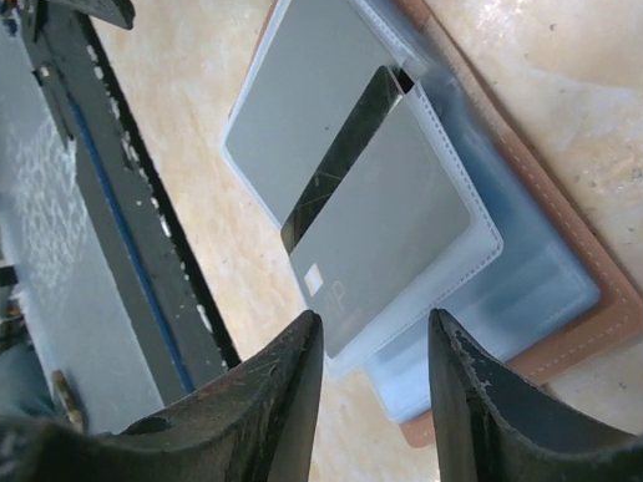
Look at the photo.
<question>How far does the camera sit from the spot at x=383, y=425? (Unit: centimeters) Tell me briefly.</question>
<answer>The estimated depth of the spot at x=383, y=425 from the camera is 21.1 cm.</answer>
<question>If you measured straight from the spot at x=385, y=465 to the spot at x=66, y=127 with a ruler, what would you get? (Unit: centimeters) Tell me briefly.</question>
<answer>Straight-line distance, the spot at x=385, y=465 to the spot at x=66, y=127: 37.5 cm.</answer>
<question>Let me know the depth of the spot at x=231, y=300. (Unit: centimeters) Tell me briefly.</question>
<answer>The distance between the lens and the spot at x=231, y=300 is 29.6 cm.</answer>
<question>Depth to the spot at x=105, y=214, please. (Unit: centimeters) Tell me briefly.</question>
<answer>The spot at x=105, y=214 sits 42.1 cm from the camera.</answer>
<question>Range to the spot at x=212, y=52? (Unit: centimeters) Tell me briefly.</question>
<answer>Measured from the camera, the spot at x=212, y=52 is 26.0 cm away.</answer>
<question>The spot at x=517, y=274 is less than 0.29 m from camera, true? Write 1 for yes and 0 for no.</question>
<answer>1</answer>
